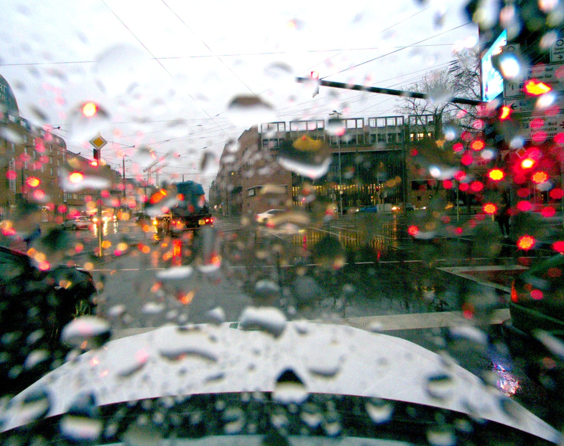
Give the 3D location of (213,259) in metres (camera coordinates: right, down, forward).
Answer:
(-4.33, 2.23, 18.83)

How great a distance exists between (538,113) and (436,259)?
850 cm

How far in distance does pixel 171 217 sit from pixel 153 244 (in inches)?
197

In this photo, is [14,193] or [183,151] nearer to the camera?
[183,151]

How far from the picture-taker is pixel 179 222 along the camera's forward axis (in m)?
17.6

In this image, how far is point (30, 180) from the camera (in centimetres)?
6006

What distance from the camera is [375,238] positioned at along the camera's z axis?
1527 centimetres

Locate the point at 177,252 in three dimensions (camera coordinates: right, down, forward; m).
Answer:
(-6.17, 1.74, 17.41)

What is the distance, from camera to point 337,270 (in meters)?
42.9

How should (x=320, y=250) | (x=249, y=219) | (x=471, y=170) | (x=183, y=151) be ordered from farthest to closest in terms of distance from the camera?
(x=320, y=250) > (x=249, y=219) > (x=183, y=151) > (x=471, y=170)

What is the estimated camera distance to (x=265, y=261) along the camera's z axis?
867 cm

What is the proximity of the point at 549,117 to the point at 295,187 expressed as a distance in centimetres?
5494

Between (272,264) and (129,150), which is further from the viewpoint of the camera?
(129,150)

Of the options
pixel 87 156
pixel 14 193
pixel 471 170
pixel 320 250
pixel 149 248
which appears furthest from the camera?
pixel 14 193

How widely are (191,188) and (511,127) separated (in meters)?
15.8

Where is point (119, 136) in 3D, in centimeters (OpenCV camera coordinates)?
(-577, -299, 1009)

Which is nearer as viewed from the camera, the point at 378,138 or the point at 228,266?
the point at 228,266

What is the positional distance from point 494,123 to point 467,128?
914mm

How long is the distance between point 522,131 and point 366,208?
117ft

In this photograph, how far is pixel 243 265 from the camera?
8.09 m

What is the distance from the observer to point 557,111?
41.8 ft

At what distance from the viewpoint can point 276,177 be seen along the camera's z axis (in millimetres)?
66437

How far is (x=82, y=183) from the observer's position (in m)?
9.68
